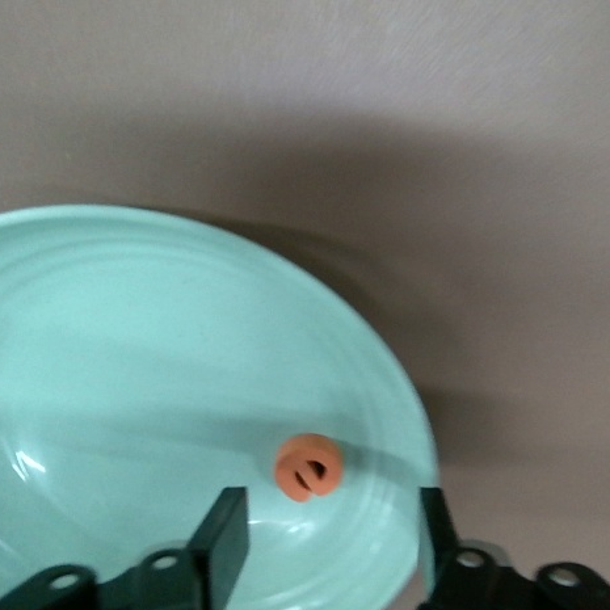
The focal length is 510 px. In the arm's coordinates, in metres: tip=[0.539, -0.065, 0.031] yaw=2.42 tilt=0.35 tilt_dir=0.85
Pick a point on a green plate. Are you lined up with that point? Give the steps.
Green plate: at (137, 354)
Going straight down, the gripper lands at: (335, 457)
Gap right in the image ≈ -0.068 m
Gap up in the image ≈ 0.041 m
Image right, in the arm's axes = (cos(yaw), sin(yaw)) = (cos(2.42), sin(2.42)) = (-0.751, 0.661)
Image up, in the arm's axes = (-sin(yaw), cos(yaw)) = (-0.661, -0.751)
Move = gap right * image right + gap up * image up = -0.068 * (-0.751, 0.661) + 0.041 * (-0.661, -0.751) = (0.024, -0.076) m
Target = tip + move = (0.539, -0.065) + (0.024, -0.076) = (0.563, -0.141) m
Length of the move = sqrt(0.024^2 + (-0.076)^2) = 0.080 m
Lined up (within 0.02 m)? 0.080 >= 0.02, so no
